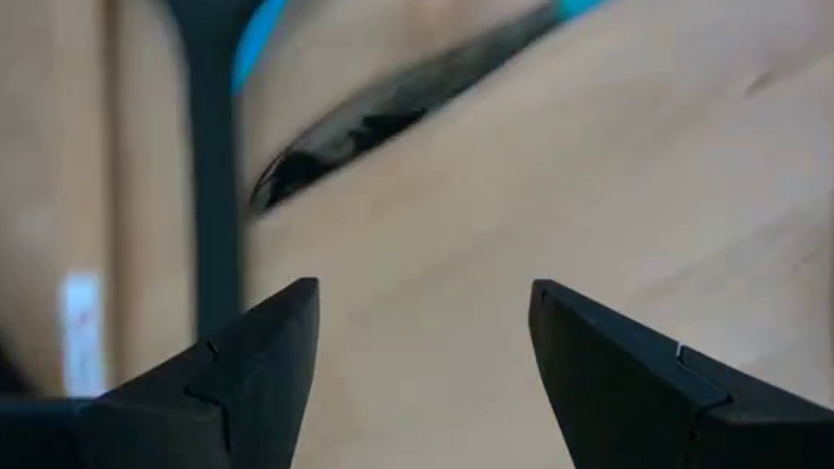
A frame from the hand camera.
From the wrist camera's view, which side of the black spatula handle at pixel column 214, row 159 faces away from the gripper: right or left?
Left
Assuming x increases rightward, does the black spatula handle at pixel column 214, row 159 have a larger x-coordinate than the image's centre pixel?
No
